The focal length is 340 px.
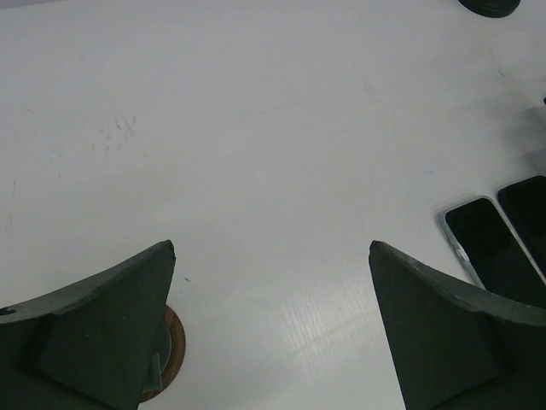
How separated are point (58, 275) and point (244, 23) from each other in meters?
0.404

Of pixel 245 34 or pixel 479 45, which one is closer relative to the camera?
pixel 245 34

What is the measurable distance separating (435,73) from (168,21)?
0.389m

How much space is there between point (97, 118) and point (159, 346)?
0.902 feet

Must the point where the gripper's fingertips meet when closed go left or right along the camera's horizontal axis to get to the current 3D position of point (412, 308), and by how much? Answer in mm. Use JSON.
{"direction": "right", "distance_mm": 44}

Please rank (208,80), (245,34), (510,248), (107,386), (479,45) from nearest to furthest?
(107,386)
(510,248)
(208,80)
(245,34)
(479,45)

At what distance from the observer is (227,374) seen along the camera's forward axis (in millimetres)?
312

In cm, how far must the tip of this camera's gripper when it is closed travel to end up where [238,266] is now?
20.9

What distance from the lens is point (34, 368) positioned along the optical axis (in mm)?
63

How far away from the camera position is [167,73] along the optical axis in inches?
17.05

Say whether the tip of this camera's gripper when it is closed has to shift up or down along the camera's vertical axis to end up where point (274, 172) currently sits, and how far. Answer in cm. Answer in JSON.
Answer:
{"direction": "up", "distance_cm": 6.1}

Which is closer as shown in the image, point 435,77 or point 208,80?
point 208,80

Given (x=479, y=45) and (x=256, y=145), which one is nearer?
(x=256, y=145)

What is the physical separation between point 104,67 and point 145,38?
0.070m

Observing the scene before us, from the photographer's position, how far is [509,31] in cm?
53.0

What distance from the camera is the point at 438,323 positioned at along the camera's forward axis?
0.284 ft

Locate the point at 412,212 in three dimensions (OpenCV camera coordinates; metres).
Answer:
(0.162, 0.002, 0.394)

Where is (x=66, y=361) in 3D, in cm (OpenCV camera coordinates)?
(-4.6, 3.3, 7.2)

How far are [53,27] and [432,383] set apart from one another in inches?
22.49

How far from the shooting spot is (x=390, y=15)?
20.31 inches

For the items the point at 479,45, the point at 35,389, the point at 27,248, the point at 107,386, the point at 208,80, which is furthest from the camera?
the point at 479,45

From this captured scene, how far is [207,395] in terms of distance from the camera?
30.4cm

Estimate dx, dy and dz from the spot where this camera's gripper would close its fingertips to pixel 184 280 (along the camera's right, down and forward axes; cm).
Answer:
(-9.0, 5.4, 19.1)

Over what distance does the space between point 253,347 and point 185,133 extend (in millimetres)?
254

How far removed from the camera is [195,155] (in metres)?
0.393

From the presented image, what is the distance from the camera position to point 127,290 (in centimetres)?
10.2

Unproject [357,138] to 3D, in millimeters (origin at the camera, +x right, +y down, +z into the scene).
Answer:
(105, -91, 424)
